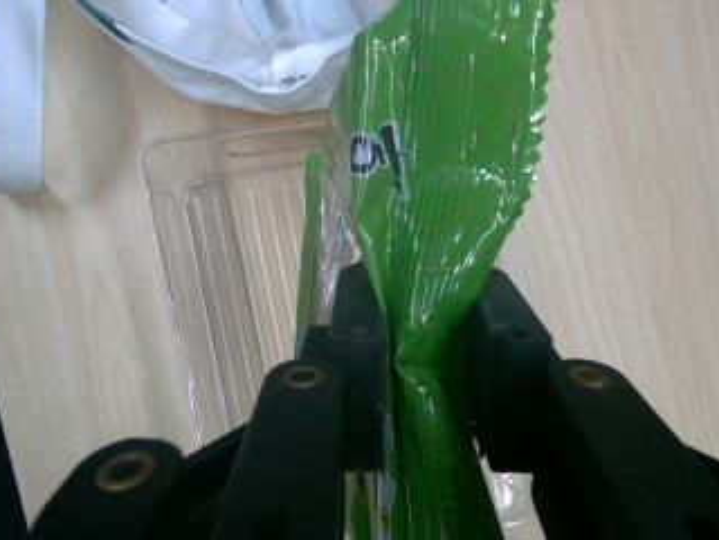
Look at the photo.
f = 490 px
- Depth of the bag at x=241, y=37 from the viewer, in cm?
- Close to 27.1 cm.
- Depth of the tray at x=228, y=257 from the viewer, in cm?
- Close to 29.5 cm.
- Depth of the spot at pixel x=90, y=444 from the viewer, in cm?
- Close to 28.0 cm.
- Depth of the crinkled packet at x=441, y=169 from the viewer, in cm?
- Close to 8.3 cm.
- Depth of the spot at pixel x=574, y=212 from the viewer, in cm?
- Close to 32.9 cm.
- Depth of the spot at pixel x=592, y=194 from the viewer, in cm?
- Close to 33.2 cm.
